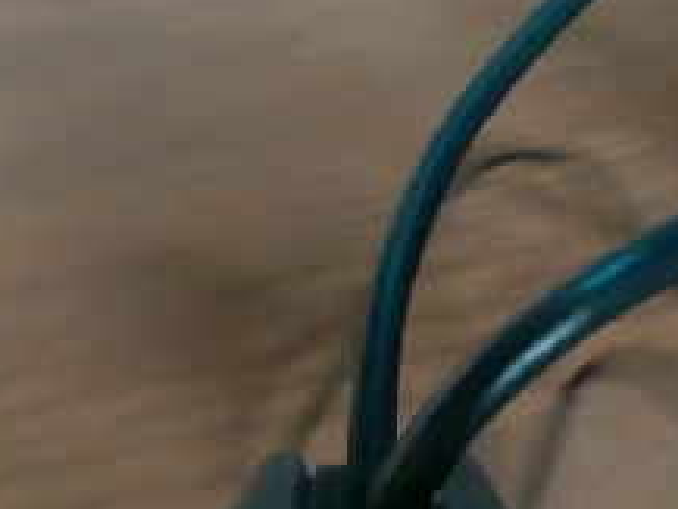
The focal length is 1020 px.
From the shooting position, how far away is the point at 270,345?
0.35 meters

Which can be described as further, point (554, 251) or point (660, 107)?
point (660, 107)

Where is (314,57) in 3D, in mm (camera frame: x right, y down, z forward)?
(-10, -79, 402)

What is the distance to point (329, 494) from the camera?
8.6 centimetres

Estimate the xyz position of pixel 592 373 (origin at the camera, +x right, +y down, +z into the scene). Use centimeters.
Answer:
(8.6, 4.0, 34.8)

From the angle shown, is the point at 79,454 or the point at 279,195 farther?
the point at 279,195

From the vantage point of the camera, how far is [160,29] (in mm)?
407

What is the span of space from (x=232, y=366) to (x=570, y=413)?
0.373 feet

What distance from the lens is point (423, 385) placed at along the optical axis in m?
0.34

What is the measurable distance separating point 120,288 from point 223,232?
0.134ft

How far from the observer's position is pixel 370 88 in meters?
0.40

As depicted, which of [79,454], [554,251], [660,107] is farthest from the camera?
[660,107]

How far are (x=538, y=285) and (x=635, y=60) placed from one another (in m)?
0.11

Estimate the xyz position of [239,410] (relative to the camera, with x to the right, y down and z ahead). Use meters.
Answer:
(-0.032, 0.050, 0.341)

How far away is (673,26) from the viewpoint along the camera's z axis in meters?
0.41

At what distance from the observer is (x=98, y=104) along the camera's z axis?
39.0cm

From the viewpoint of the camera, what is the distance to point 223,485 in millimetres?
331

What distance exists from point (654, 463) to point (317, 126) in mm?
170

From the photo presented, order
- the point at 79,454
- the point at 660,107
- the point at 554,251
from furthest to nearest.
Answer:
1. the point at 660,107
2. the point at 554,251
3. the point at 79,454

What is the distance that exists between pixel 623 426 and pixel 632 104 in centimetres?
13.0

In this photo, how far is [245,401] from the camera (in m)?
0.34

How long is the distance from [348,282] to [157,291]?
0.218 ft
